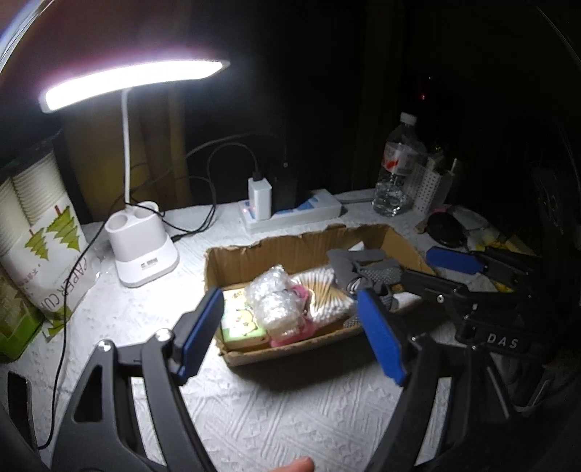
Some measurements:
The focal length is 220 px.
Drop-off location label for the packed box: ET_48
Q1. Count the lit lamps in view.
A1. One

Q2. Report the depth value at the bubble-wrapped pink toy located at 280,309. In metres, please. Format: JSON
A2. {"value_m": 0.191}

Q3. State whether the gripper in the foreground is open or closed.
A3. Open

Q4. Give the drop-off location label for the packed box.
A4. The drop-off location label is ET_48.

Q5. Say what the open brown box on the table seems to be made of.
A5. It seems to be made of cardboard.

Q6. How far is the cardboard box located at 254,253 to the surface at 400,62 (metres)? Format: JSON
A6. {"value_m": 1.093}

